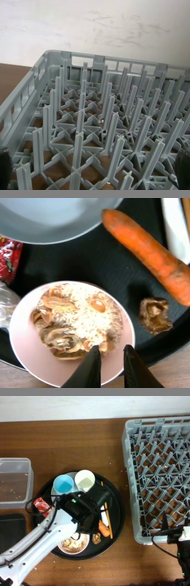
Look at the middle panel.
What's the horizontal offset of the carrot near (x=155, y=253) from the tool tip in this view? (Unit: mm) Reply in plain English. Lining my fingers up with the carrot near (x=155, y=253) takes a sideways move of 39 millimetres to the right.
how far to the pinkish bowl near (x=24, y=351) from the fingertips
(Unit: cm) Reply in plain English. Right now, the pinkish bowl near (x=24, y=351) is 12.6 centimetres from the gripper tips.
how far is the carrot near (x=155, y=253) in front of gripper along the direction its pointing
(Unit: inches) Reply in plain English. Ignoring sideways offset, the carrot near (x=155, y=253) is ahead of the fingertips along the approach axis by 3.3 inches.
